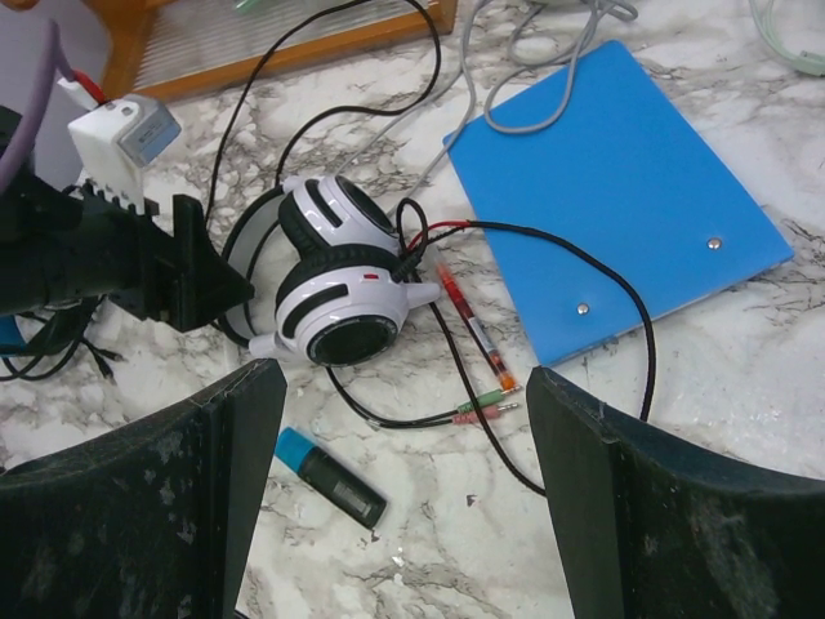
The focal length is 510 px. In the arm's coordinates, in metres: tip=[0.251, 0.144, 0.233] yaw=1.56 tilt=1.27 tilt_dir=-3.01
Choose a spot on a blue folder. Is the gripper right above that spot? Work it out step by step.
Blue folder: at (620, 179)
Going straight down, the gripper lands at: (547, 451)
Offset right in the image ≈ 0.074 m
Offset up in the image ≈ 0.180 m
Image right, in the arm's axes = (cos(yaw), sin(yaw)) = (cos(1.56), sin(1.56)) = (0.011, 1.000)
Image up, in the arm's axes = (-sin(yaw), cos(yaw)) = (-1.000, 0.011)
Move = offset right · image right + offset up · image up = 0.074 · (0.011, 1.000) + 0.180 · (-1.000, 0.011) = (-0.179, 0.076) m
Target = tip + move = (0.251, 0.144) + (-0.179, 0.076) = (0.072, 0.220) m
Distance to move = √((-0.179)² + 0.076²) = 0.194 m
Lined up (within 0.02 m)? 0.194 ≥ 0.02, so no
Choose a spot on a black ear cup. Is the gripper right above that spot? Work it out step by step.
Black ear cup: at (302, 235)
Going straight down, the gripper lands at: (547, 451)
Offset right in the image ≈ -0.138 m
Offset up in the image ≈ 0.147 m
Image right, in the arm's axes = (cos(yaw), sin(yaw)) = (cos(1.56), sin(1.56)) = (0.011, 1.000)
Image up, in the arm's axes = (-sin(yaw), cos(yaw)) = (-1.000, 0.011)
Move = offset right · image right + offset up · image up = -0.138 · (0.011, 1.000) + 0.147 · (-1.000, 0.011) = (-0.149, -0.136) m
Target = tip + move = (0.251, 0.144) + (-0.149, -0.136) = (0.102, 0.008) m
Distance to move = √((-0.149)² + (-0.136)²) = 0.202 m
Lined up (within 0.02 m)? 0.202 ≥ 0.02, so no
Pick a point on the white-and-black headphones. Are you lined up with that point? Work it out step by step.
White-and-black headphones: at (344, 302)
Going straight down, the gripper lands at: (547, 451)
Offset right in the image ≈ -0.106 m
Offset up in the image ≈ 0.093 m
Image right, in the arm's axes = (cos(yaw), sin(yaw)) = (cos(1.56), sin(1.56)) = (0.011, 1.000)
Image up, in the arm's axes = (-sin(yaw), cos(yaw)) = (-1.000, 0.011)
Move = offset right · image right + offset up · image up = -0.106 · (0.011, 1.000) + 0.093 · (-1.000, 0.011) = (-0.094, -0.105) m
Target = tip + move = (0.251, 0.144) + (-0.094, -0.105) = (0.157, 0.039) m
Distance to move = √((-0.094)² + (-0.105)²) = 0.141 m
Lined up (within 0.02 m)? 0.141 ≥ 0.02, so no
